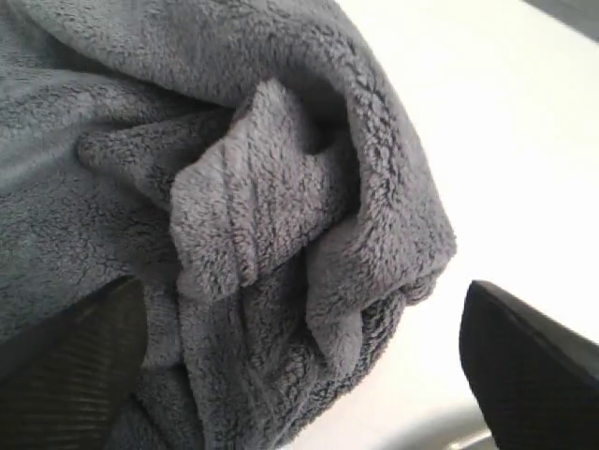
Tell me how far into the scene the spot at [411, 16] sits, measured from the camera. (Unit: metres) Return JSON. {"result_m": 0.262}
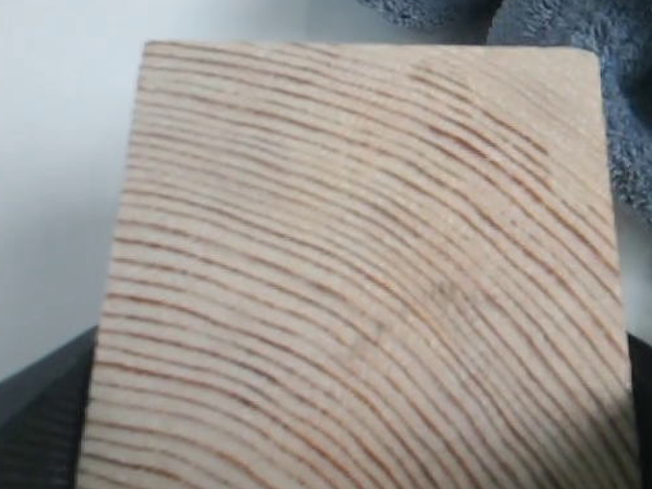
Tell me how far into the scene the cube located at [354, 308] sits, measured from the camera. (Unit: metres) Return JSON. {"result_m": 0.088}
